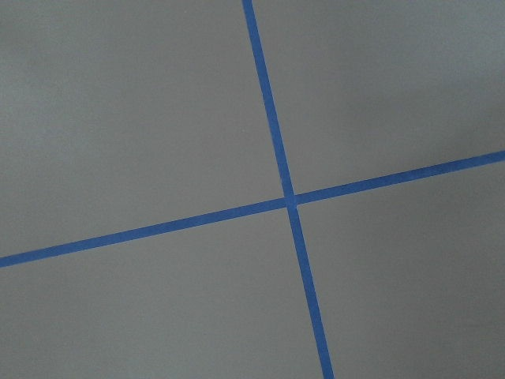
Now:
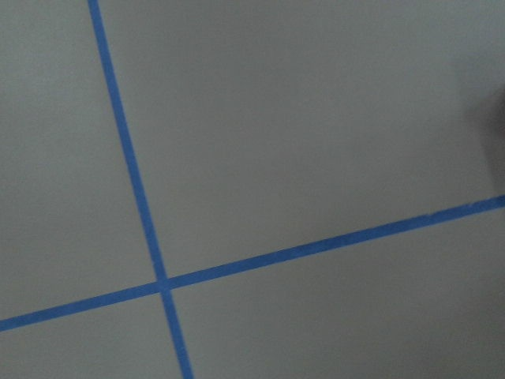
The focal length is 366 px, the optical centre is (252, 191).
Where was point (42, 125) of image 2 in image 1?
[177, 53]
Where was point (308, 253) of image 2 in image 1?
[421, 176]
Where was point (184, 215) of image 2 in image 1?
[310, 140]
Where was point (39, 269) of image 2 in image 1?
[173, 184]
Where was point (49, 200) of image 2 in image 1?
[183, 122]
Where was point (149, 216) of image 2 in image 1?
[278, 139]
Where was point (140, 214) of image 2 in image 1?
[269, 137]
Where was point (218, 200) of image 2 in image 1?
[343, 127]
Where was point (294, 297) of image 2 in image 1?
[408, 213]
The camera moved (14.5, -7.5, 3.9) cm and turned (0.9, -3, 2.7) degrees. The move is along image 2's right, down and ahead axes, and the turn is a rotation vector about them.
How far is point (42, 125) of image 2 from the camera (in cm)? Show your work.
Match in image 1: (177, 53)
Lens distortion: small
Without the rotation = (177, 53) rotated by (-0.9, 3, -2.7) degrees = (191, 64)
Shift in x = 191 - 42 = 149 px
Pixels from centre = 191 - 252 = -61 px
Depth = (focal length * move right - pixels from centre * move ahead) / shift = (366 * 14.5 - (-61) * 3.9) / 149 = (5307 - (-237.9)) / 149 = 5544.9 / 149 = 37.2 cm
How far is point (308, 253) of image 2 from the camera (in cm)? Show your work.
Match in image 1: (421, 176)
Lens distortion: small
Without the rotation = (421, 176) rotated by (-0.9, 3, -2.7) degrees = (444, 173)
Shift in x = 444 - 308 = 136 px
Pixels from centre = 444 - 252 = 192 px
Depth = (focal length * move right - pixels from centre * move ahead) / shift = (366 * 14.5 - 192 * 3.9) / 136 = (5307 - 748.8) / 136 = 4558.2 / 136 = 33.5 cm
